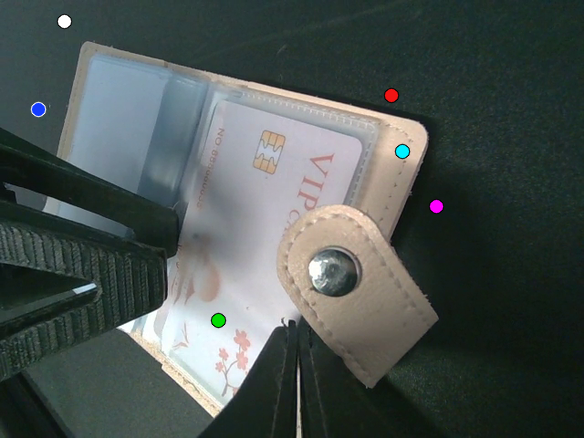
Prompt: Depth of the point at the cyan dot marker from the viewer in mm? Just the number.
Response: 85

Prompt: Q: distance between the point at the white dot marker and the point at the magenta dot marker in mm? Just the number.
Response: 207

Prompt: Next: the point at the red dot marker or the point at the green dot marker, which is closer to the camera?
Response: point at the red dot marker

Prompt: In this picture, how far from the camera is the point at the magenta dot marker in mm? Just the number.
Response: 84

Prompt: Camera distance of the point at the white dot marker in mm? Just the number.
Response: 184

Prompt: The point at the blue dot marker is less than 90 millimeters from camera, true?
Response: no

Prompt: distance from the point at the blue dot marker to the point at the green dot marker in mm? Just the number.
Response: 170

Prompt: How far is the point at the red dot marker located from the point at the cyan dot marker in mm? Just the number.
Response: 16

